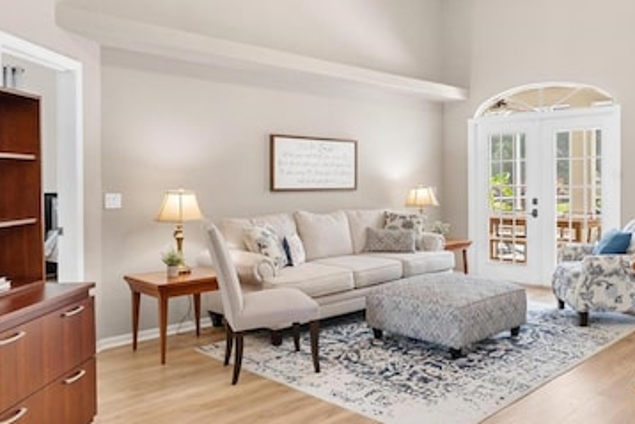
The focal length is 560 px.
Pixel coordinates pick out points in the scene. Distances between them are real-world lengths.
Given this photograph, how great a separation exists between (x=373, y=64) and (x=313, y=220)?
2069 millimetres

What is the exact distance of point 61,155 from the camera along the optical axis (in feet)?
14.5

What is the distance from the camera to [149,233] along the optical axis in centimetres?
491

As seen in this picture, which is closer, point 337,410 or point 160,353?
point 337,410

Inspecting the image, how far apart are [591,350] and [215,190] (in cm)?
345

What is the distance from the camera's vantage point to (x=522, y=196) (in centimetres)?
646

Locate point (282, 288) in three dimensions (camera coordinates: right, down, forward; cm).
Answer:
(-22, 55, 414)

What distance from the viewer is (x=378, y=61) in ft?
21.0

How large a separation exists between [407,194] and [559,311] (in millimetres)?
2500

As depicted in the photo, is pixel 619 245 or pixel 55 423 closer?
pixel 55 423

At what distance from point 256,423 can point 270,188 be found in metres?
2.89

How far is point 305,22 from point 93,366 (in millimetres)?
3910

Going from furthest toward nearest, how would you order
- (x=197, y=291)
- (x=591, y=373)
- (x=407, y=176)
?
(x=407, y=176)
(x=197, y=291)
(x=591, y=373)

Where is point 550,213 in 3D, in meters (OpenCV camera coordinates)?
(2.73, 0.03, 6.17)

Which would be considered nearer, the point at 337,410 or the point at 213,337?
the point at 337,410

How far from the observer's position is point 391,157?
6.66 meters

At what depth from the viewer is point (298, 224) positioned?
5520 mm

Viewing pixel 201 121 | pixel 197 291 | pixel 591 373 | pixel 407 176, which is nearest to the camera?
pixel 591 373

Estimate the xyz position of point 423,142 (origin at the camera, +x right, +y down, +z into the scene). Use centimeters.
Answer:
(137, -89, 699)

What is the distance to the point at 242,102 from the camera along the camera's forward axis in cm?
542

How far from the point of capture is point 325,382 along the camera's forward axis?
357cm

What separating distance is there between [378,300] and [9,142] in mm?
2530

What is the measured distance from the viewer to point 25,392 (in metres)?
2.63
